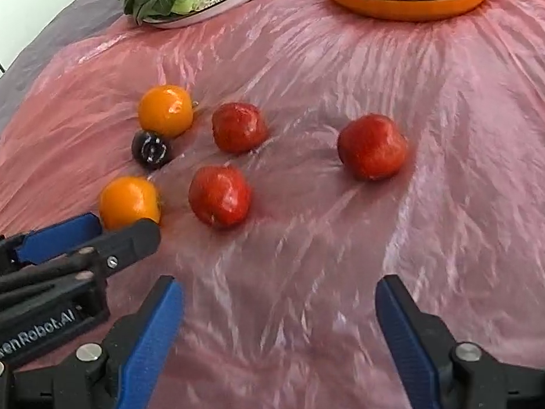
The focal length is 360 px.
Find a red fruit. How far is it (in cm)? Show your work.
Pixel: (220, 195)
Edge pixels: (219, 165), (219, 229)
Span in pixels = 229 - 165 = 64 px
Physical span ≈ 3.2 cm
Distance = focal length × physical span / span in pixels = 360 × 3.2 / 64 = 18.0 cm
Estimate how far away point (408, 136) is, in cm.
18.0
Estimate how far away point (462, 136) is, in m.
0.17
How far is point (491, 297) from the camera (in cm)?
12.2
